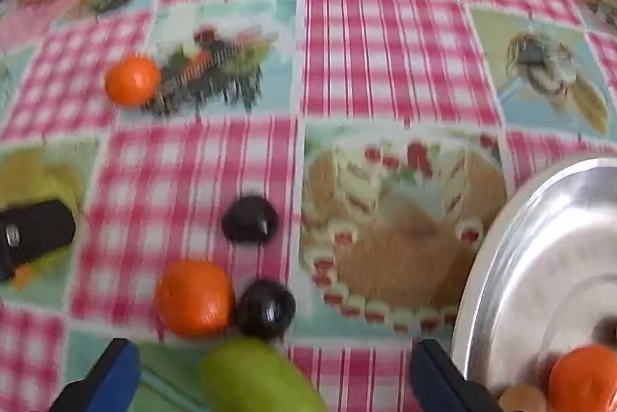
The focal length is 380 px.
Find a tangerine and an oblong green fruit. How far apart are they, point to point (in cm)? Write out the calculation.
Tangerine: at (195, 294), depth ≈ 15.6 cm
Oblong green fruit: at (254, 387), depth ≈ 13.8 cm
Difference in the image plane ≈ 4.2 cm
Depth difference = 15.6 - 13.8 = 1.8 cm
Distance = √(difference in the image plane² + depth difference²) = √(4.2² + 1.8²) = 4.6 cm
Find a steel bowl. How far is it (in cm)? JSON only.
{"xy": [597, 237], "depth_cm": 15.9}
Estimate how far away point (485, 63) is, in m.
0.207
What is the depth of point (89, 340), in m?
0.186
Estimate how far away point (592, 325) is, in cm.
14.8
